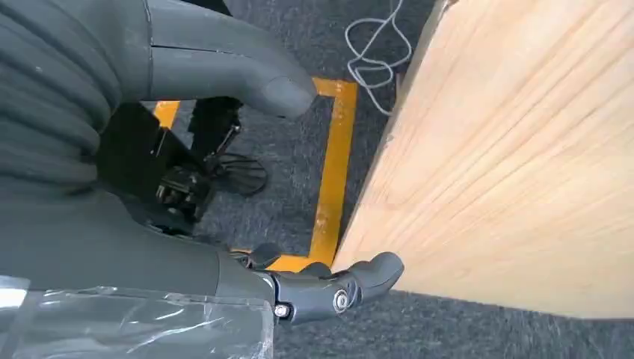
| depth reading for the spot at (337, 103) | 0.965 metres. |
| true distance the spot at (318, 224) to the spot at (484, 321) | 0.433 metres. |
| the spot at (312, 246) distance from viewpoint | 0.775 metres. |
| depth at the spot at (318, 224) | 0.800 metres. |
